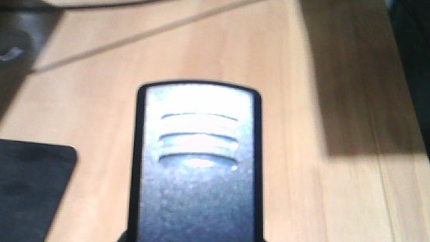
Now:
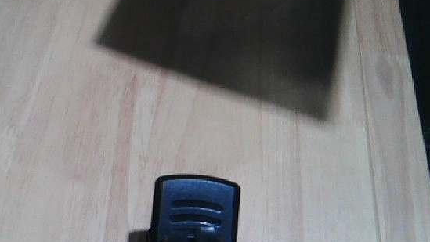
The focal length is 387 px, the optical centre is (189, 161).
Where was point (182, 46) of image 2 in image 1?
hidden
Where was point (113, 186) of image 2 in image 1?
hidden
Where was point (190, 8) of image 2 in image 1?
hidden
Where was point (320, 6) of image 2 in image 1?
[331, 78]
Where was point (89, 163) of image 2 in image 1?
hidden
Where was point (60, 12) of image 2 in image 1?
[126, 106]
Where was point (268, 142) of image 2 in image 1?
[295, 191]
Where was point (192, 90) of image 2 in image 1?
hidden
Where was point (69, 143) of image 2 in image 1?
hidden
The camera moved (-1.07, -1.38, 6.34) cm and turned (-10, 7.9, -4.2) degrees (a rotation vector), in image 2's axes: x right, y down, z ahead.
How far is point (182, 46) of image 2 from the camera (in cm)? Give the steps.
In image 1: hidden, so can't triangulate
Depth by eye: about 27.7 cm
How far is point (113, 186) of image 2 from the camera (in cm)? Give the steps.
In image 1: hidden, so can't triangulate
Depth by eye: about 22.9 cm
